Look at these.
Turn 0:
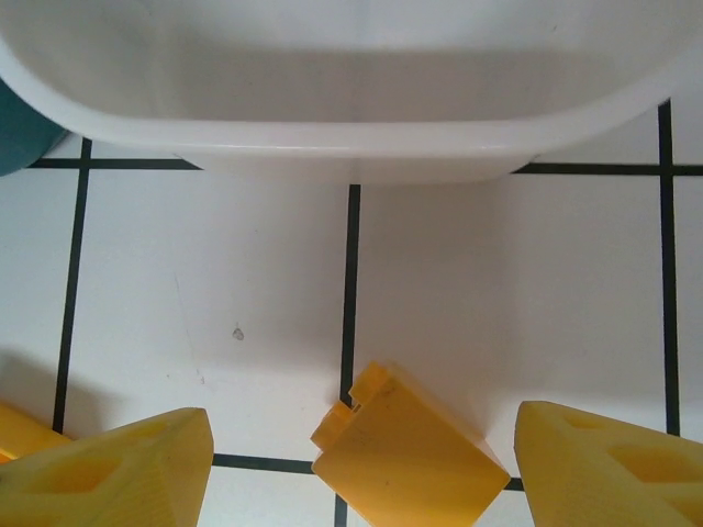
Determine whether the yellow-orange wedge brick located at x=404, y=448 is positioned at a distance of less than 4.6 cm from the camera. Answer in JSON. {"estimate": false}
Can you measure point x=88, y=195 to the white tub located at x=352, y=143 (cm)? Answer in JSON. {"estimate_cm": 12.1}
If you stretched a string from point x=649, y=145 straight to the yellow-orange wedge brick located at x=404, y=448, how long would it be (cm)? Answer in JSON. {"estimate_cm": 12.2}
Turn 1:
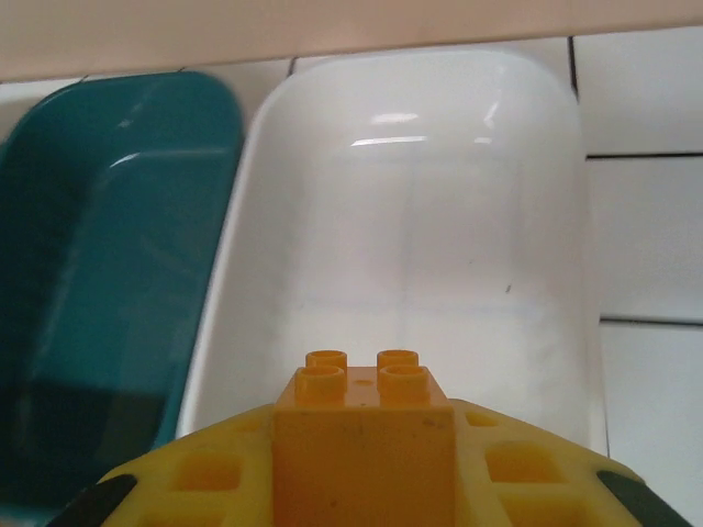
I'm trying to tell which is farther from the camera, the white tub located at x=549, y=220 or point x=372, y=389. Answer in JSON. {"estimate": "white tub located at x=549, y=220"}
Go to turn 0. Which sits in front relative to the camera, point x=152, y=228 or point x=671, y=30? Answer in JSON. {"estimate": "point x=671, y=30"}
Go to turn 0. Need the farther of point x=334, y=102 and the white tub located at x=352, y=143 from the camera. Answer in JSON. {"estimate": "point x=334, y=102"}
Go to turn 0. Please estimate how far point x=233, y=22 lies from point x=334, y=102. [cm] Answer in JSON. {"estimate_cm": 4.8}
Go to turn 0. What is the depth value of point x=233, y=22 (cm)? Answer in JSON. {"estimate_cm": 15.3}
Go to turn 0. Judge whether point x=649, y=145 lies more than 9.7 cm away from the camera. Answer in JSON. {"estimate": true}
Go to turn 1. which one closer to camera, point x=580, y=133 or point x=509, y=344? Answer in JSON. {"estimate": "point x=580, y=133"}
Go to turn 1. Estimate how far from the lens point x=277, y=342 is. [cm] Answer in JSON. {"estimate_cm": 24.7}
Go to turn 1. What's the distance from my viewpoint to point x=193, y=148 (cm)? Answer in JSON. {"estimate_cm": 30.8}
